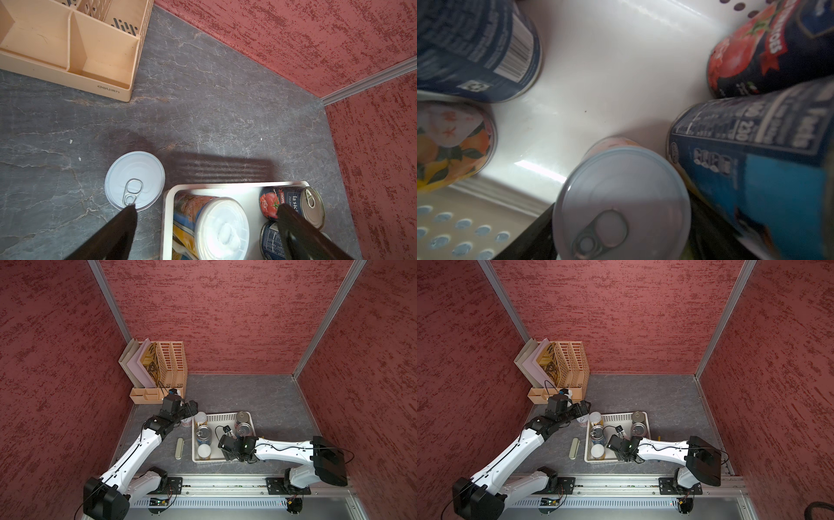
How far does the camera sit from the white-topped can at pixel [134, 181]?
Approximately 20.2cm.

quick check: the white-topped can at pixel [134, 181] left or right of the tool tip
Left, I think.

